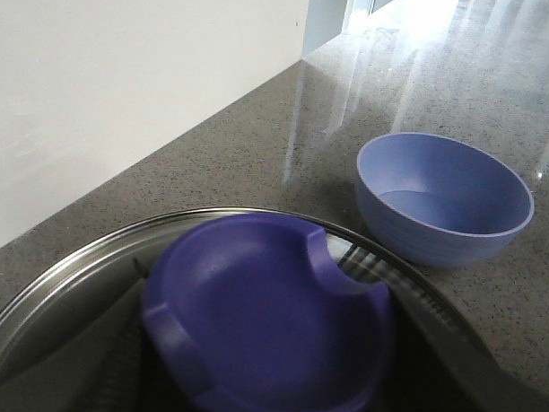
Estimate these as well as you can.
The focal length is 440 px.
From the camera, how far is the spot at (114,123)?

406 mm.

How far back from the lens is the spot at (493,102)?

677 mm.

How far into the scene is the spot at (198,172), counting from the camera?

459 mm.

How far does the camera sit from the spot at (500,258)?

412 mm.

